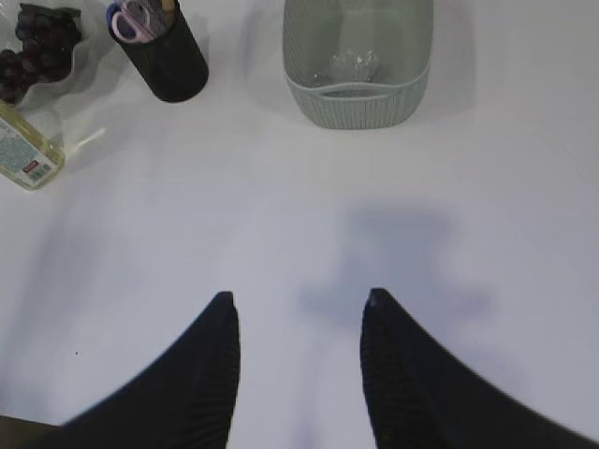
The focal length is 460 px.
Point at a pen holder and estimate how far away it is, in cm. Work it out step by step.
Position in the image: (171, 65)
Edges: (136, 68), (196, 41)
Span in pixels = sqrt((196 - 136)^2 + (68 - 41)^2) = 66 px
Physical span ≈ 7.6 cm
Depth = focal length * physical span / span in pixels = 460 * 7.6 / 66 = 53.0 cm
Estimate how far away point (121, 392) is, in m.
0.07
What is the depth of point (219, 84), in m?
0.59
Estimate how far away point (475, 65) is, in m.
0.54
